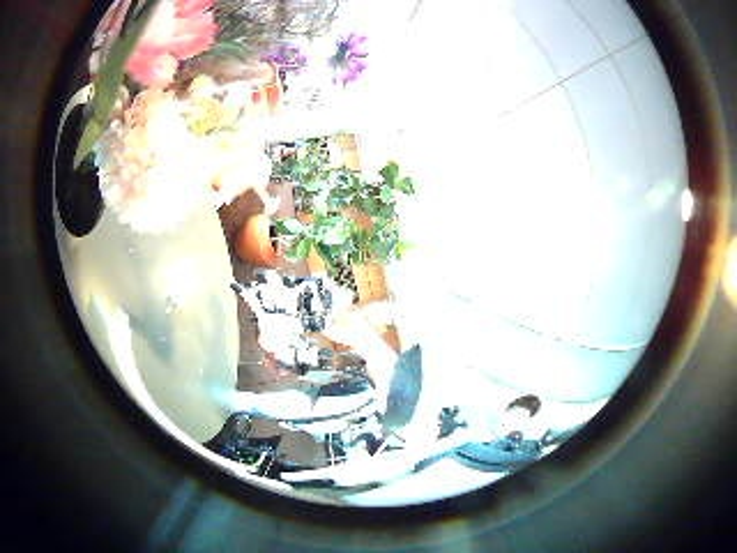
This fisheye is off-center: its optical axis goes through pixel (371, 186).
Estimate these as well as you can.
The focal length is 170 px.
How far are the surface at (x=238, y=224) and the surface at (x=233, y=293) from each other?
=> Close to 174.8 centimetres.
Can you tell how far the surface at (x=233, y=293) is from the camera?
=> Somewhere near 52.4 centimetres.
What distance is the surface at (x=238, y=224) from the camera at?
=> 185.9 centimetres from the camera.
